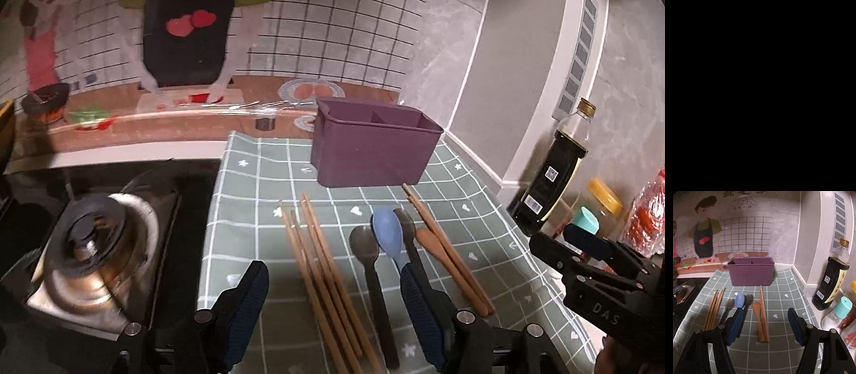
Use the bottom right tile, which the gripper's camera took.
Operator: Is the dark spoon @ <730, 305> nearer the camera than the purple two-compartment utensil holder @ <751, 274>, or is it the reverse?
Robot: The dark spoon.
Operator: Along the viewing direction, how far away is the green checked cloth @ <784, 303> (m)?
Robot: About 0.300 m.
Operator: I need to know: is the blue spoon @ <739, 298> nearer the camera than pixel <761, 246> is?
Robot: Yes.
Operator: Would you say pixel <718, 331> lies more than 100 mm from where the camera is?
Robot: No.
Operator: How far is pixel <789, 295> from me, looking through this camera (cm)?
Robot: About 33.7 cm.
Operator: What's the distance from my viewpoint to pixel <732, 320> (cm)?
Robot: About 8.4 cm.
